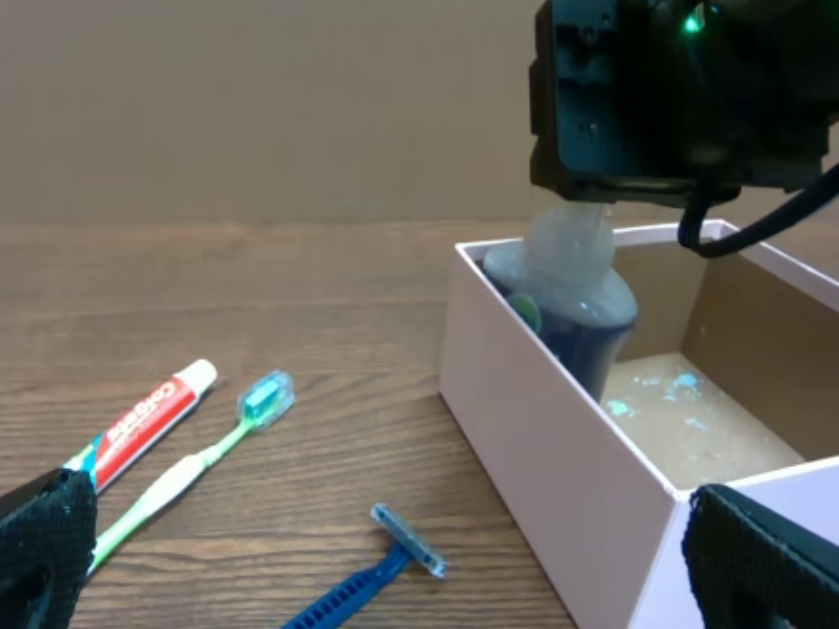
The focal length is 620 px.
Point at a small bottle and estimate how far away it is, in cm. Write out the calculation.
Position in the image: (549, 272)
Edges: (529, 222), (625, 338)
Apparent size = sqrt((625 - 529)^2 + (338 - 222)^2) = 151 px
Real size: about 7.0 cm
Distance from the camera = focal length * real size / apparent size = 620 * 7.0 / 151 = 28.7 cm
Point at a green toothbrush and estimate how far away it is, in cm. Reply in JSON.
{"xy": [264, 400], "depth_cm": 35.1}
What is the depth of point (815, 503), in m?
0.213
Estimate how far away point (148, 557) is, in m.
0.280
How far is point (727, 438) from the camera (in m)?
0.364
